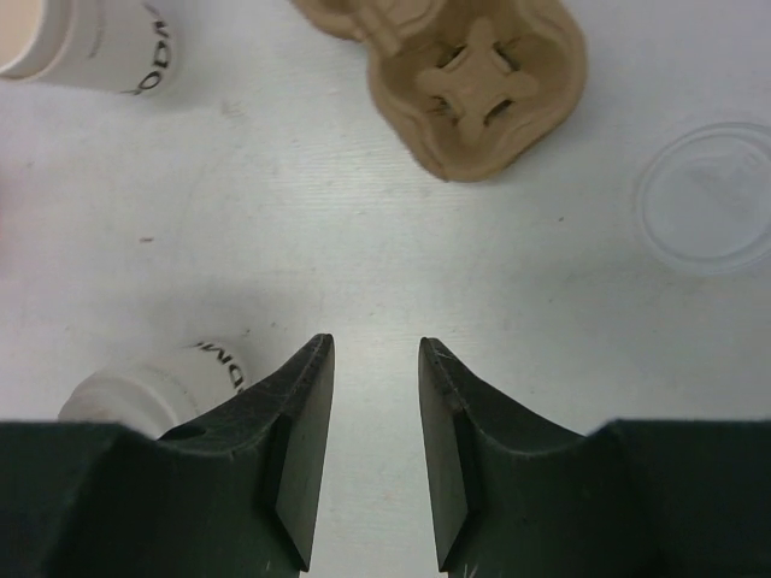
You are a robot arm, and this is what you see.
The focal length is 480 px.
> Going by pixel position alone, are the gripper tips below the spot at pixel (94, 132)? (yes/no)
Yes.
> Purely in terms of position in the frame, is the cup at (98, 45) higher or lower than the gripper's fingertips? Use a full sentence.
The cup at (98, 45) is higher in the frame.
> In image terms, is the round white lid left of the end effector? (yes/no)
No
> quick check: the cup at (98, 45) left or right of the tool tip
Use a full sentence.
Compared with the jaws, the cup at (98, 45) is off to the left.
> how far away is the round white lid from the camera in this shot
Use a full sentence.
Measured from the camera, the round white lid is 0.295 m away.
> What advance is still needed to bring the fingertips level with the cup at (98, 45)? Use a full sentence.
The gripper's remaining advance to be level with the cup at (98, 45) is 0.203 m.
